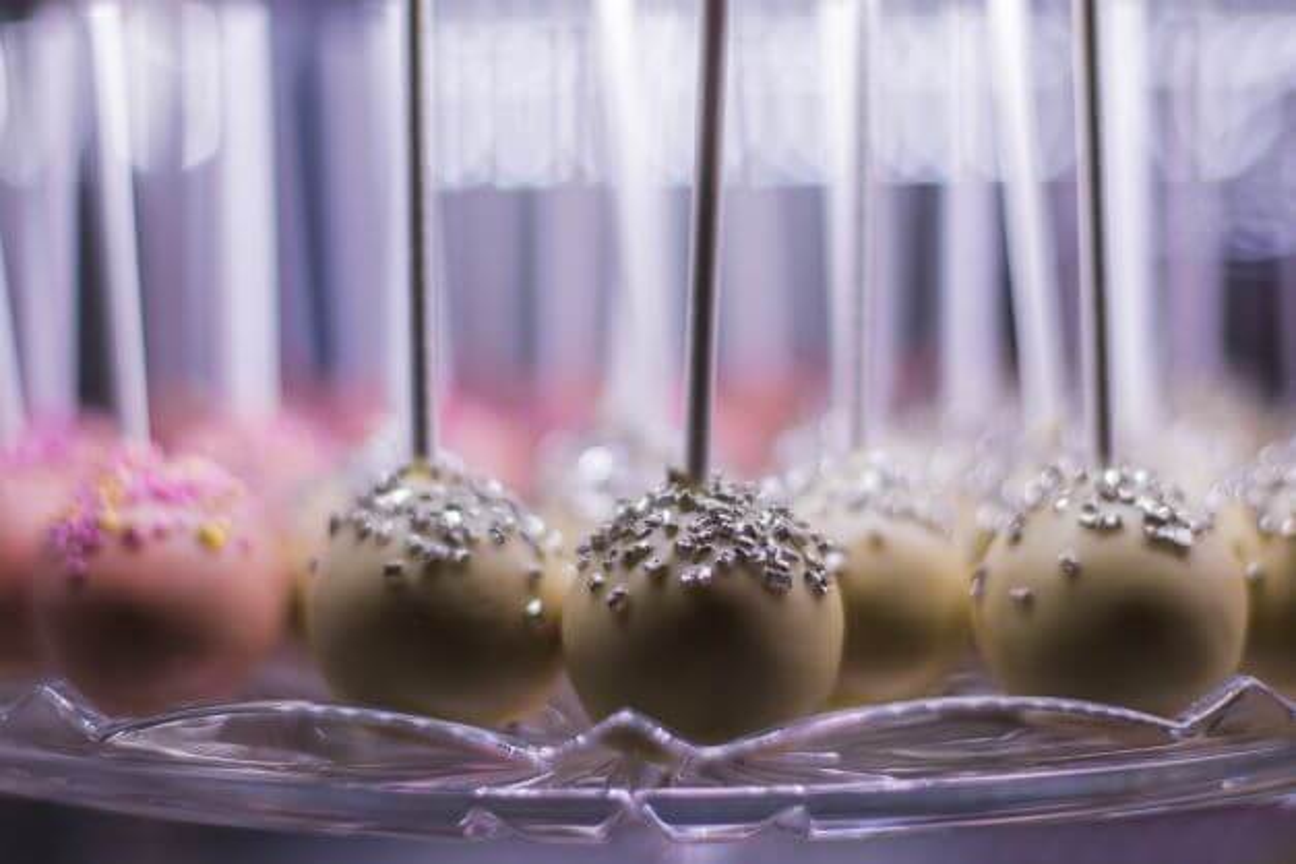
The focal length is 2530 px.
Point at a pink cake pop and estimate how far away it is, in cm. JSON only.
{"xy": [145, 513], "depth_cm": 38.7}
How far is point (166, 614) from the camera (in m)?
0.379
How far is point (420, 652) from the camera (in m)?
0.361
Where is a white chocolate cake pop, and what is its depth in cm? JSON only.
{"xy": [703, 612], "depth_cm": 34.2}
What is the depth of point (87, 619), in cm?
38.0
